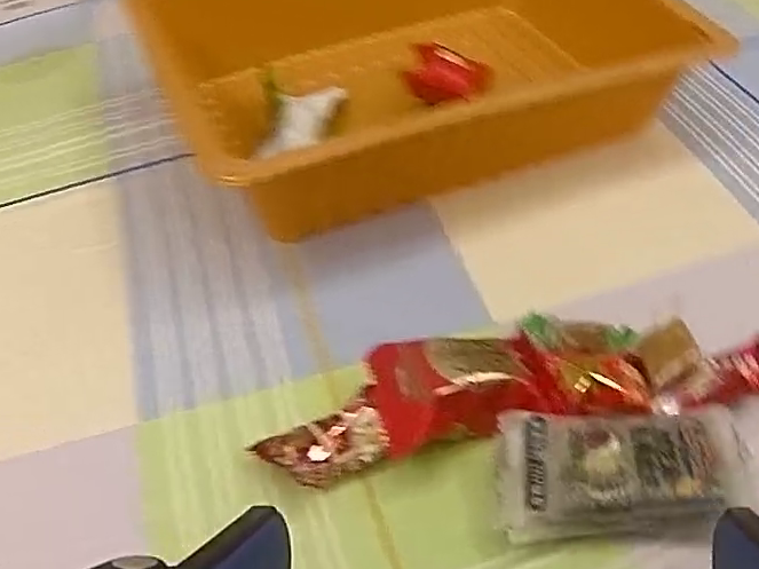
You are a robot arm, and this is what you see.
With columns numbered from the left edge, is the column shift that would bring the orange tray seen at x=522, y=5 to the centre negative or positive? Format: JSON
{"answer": "negative"}
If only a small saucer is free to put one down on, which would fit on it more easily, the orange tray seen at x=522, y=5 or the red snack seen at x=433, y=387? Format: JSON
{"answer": "the red snack"}
